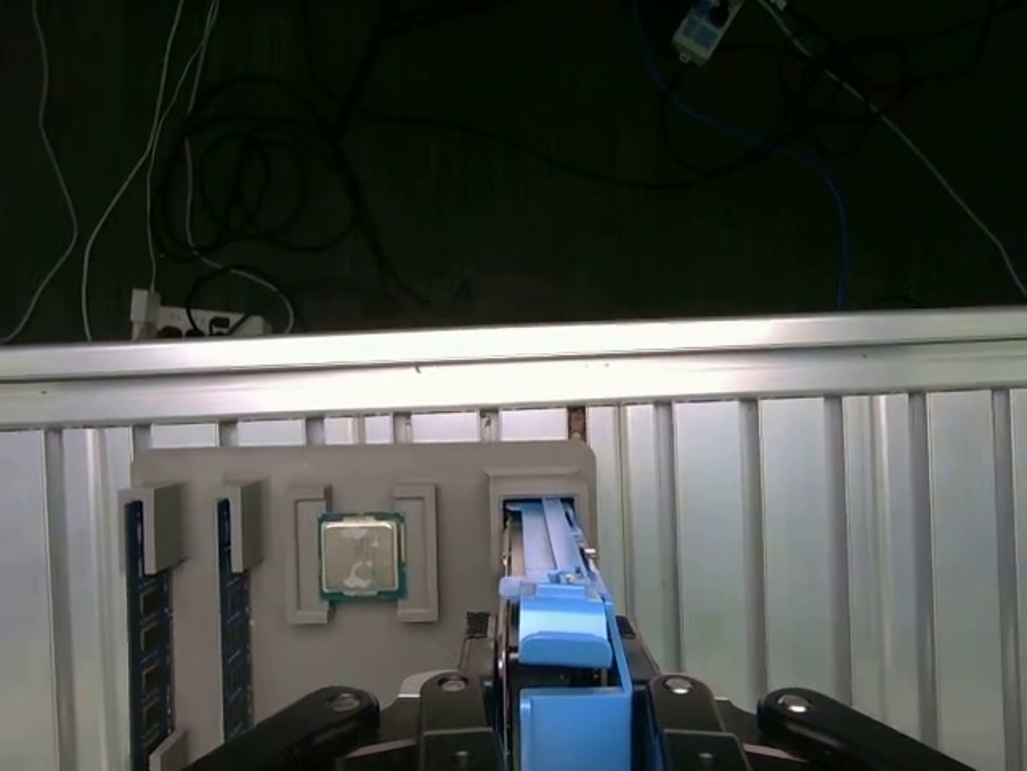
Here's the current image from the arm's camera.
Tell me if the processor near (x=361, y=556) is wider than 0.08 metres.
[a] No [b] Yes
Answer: a
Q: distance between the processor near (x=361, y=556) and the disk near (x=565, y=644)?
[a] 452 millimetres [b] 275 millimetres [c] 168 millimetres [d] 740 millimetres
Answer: c
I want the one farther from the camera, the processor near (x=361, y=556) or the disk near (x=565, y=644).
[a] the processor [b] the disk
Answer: a
